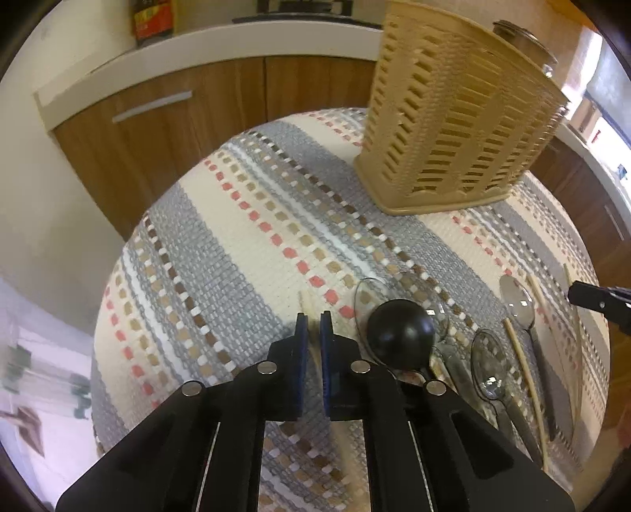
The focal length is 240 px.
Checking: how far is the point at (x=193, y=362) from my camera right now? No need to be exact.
Looks like 12 cm.
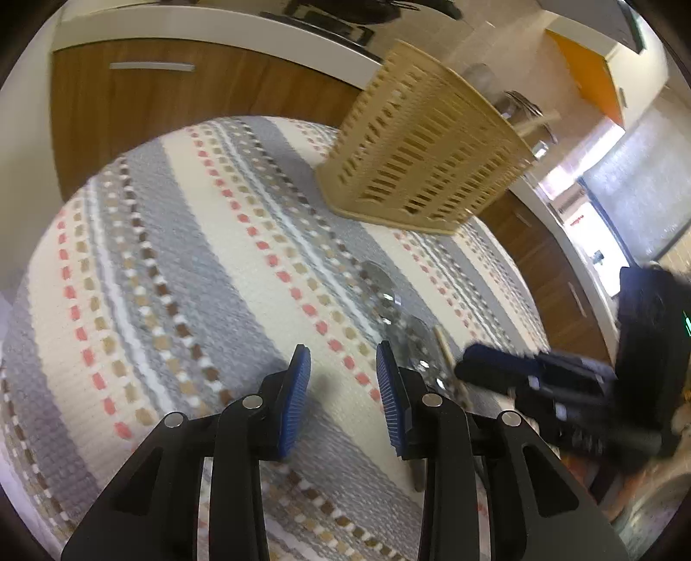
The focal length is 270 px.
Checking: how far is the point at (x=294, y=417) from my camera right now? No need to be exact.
Looks like 9 cm.
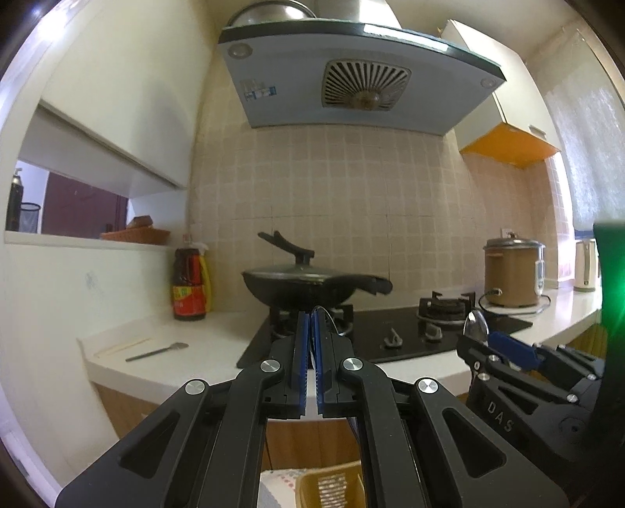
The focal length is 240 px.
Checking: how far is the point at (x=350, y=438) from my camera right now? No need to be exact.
Looks like 33 cm.
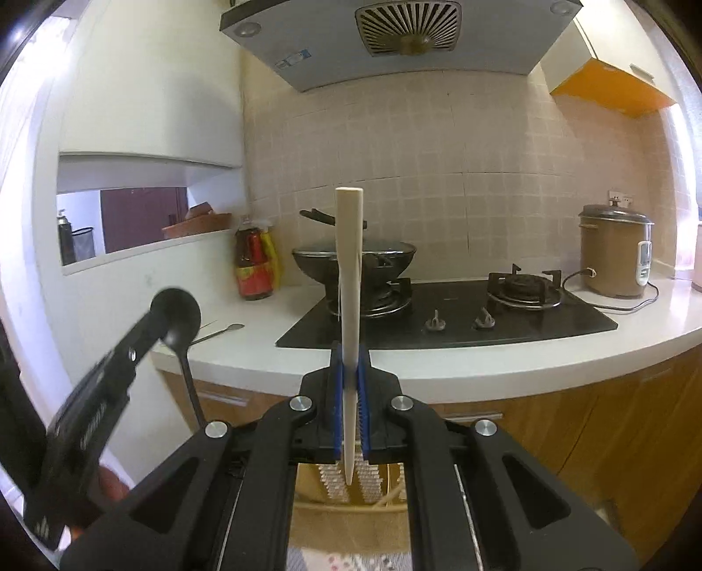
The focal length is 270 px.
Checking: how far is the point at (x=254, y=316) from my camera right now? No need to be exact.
Looks like 71 cm.
